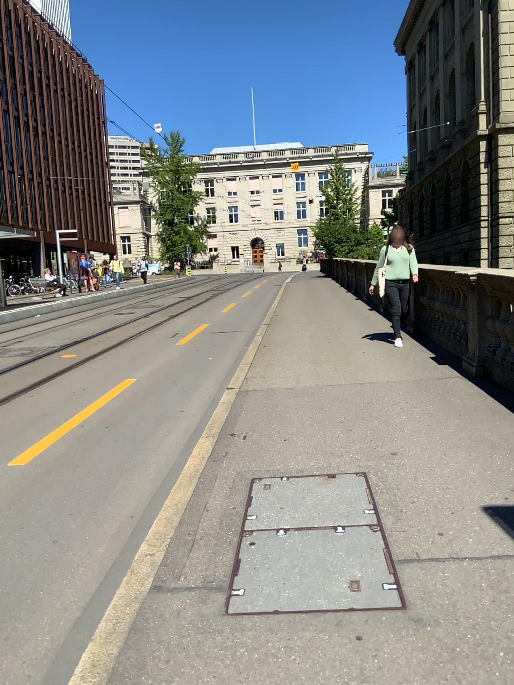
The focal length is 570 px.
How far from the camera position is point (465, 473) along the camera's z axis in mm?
3439

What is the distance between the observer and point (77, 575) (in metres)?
2.82

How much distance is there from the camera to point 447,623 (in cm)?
210

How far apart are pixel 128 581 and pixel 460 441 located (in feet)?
8.26

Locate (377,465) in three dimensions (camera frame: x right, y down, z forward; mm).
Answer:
(769, 806, 3670)

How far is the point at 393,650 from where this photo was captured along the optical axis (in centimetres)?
199

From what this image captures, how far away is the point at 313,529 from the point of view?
2893mm

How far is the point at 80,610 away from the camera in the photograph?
2.51 m

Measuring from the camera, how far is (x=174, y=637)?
2.15 meters

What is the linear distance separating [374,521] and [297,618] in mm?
852

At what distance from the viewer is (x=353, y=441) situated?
4.17m

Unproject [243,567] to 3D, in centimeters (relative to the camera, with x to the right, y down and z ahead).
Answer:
(-7, 104, 260)

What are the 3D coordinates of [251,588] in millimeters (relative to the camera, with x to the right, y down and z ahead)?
(-27, 1054, 2420)

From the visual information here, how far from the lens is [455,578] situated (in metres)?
2.37

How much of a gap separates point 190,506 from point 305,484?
0.70m
